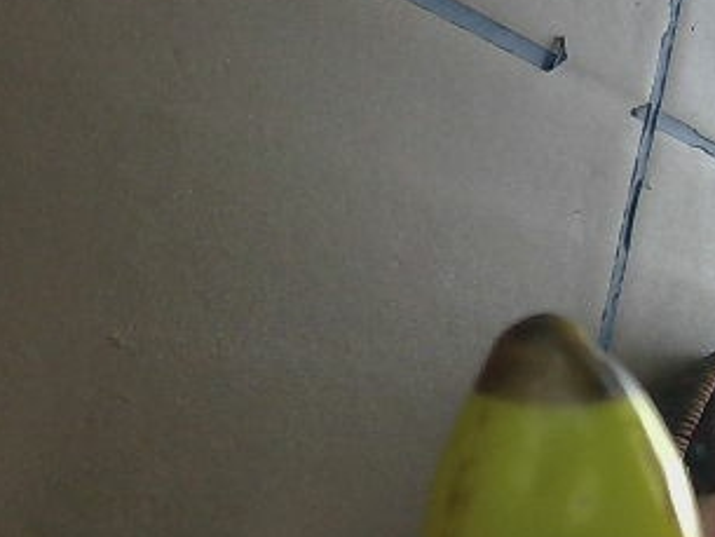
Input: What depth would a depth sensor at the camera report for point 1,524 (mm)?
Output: 363 mm
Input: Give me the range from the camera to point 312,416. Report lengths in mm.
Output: 446 mm
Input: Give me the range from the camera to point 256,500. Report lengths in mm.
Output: 432 mm
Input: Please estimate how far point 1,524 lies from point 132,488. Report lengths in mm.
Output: 48 mm
